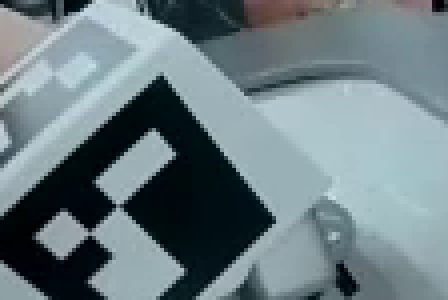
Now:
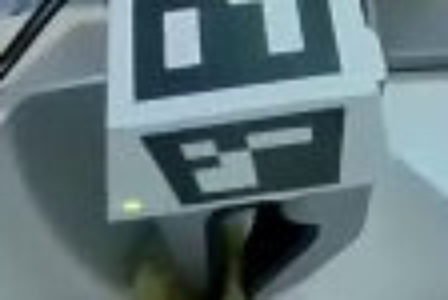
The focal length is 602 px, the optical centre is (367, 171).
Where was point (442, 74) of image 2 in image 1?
[293, 86]
